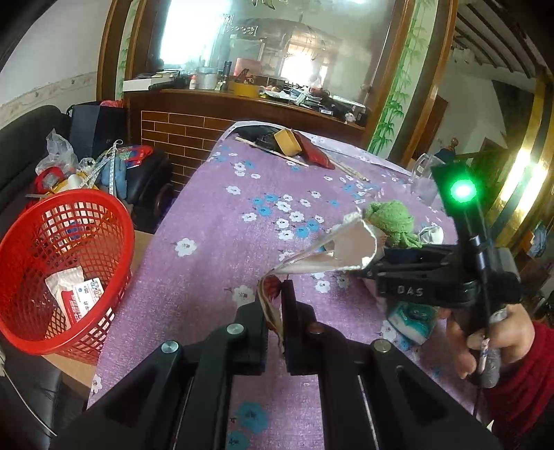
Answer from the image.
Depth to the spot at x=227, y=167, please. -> roughly 36.6 centimeters
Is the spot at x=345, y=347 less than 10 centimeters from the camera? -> yes
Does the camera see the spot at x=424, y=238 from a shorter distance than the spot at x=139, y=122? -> yes
